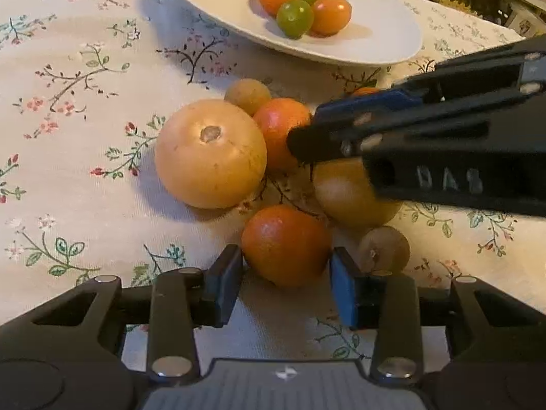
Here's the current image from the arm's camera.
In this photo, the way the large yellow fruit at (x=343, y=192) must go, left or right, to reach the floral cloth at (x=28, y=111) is left.
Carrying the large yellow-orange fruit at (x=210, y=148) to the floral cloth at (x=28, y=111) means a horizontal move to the left in the frame.
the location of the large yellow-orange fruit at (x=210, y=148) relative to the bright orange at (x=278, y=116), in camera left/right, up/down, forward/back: 3 cm left, 2 cm down and 3 cm back
